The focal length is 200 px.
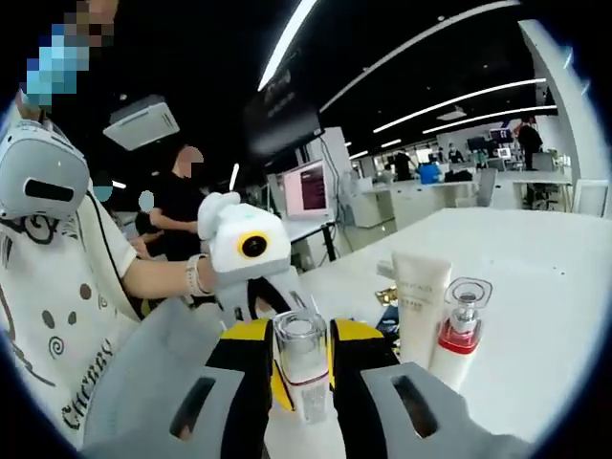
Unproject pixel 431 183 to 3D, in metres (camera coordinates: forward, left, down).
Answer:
(2.248, -1.725, -0.632)

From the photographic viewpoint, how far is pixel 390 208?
12.167 ft

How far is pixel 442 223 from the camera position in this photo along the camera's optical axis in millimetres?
751

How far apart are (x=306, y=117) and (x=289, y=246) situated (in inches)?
22.11

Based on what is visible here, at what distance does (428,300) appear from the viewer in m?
0.139

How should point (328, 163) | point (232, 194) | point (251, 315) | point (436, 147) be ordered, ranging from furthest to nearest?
point (436, 147) → point (328, 163) → point (232, 194) → point (251, 315)

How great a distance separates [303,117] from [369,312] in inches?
24.01

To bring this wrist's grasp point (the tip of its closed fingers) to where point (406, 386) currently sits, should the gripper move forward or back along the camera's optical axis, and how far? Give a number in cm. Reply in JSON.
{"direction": "back", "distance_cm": 8.3}

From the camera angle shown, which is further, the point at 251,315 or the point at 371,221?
the point at 371,221

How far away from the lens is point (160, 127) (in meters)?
2.052

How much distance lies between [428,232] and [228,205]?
0.767m

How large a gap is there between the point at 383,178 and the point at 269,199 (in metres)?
3.353

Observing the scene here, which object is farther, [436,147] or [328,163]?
[436,147]

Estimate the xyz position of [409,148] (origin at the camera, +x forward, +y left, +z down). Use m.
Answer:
(4.513, -2.851, -2.171)

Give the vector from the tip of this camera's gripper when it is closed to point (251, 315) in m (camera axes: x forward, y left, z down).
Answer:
(0.041, 0.057, 0.021)

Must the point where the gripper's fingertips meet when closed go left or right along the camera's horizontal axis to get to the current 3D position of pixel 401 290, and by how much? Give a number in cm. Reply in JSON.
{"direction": "right", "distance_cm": 8.0}

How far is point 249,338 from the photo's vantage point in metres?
0.082

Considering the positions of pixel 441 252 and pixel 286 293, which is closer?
pixel 286 293

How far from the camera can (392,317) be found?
0.328 meters

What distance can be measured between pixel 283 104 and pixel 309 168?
11.39 inches

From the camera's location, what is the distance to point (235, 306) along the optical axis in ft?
0.553

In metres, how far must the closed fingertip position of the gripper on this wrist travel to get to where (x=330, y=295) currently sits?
0.386

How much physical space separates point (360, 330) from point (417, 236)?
73.8 centimetres

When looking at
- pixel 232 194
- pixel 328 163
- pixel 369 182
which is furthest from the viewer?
pixel 369 182

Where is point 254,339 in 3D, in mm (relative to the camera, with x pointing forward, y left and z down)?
(81, 22, 50)

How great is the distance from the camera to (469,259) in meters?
0.403

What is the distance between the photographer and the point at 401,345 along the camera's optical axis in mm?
175
